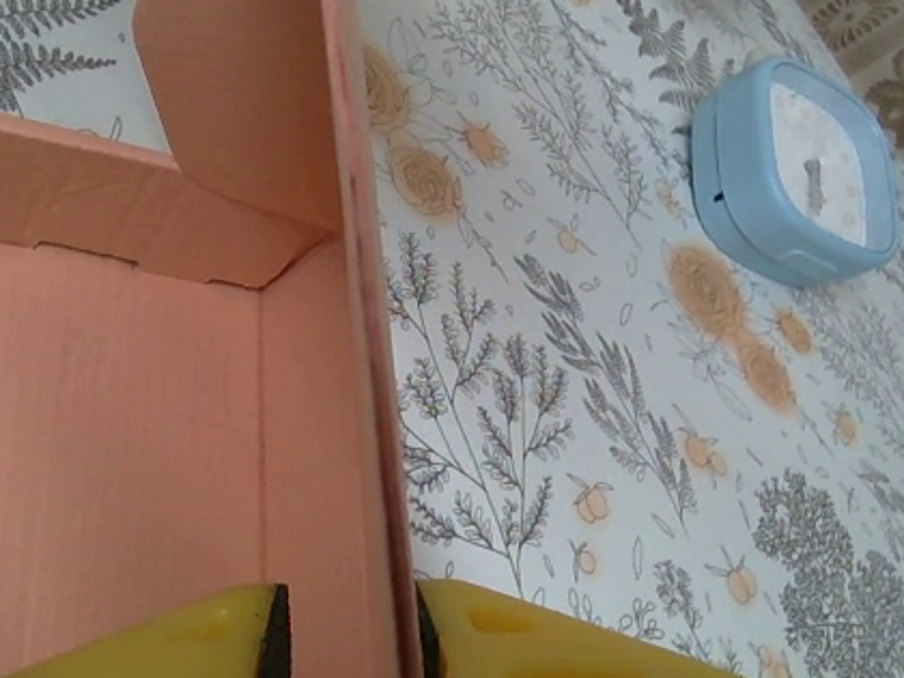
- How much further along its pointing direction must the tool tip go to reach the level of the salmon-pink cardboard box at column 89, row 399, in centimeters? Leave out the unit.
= 10.0
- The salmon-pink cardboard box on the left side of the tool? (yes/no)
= Yes.
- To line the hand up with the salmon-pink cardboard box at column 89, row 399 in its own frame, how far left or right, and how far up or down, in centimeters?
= 5.9 to the left, 3.3 down
